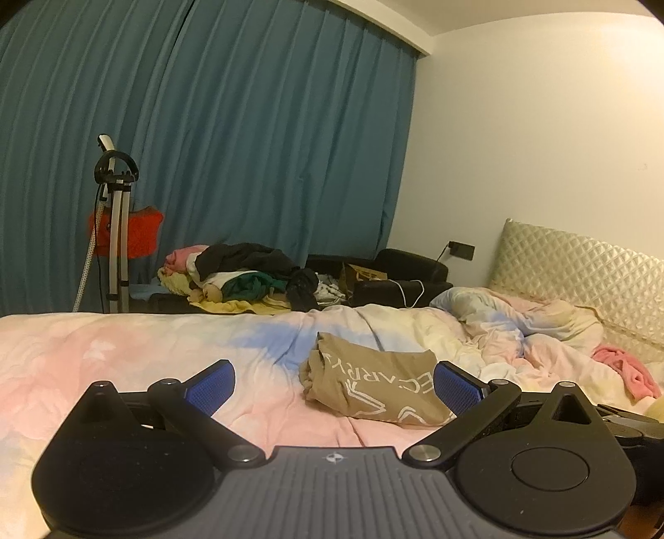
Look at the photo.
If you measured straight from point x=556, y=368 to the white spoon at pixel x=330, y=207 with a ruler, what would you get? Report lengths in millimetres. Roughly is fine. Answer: No white spoon in this image
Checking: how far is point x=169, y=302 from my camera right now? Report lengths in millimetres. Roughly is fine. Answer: Around 1216 millimetres
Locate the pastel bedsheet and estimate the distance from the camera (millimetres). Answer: x=124, y=357, 457 millimetres
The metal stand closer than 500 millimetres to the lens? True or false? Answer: False
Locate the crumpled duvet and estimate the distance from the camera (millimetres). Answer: x=519, y=324, 884 millimetres
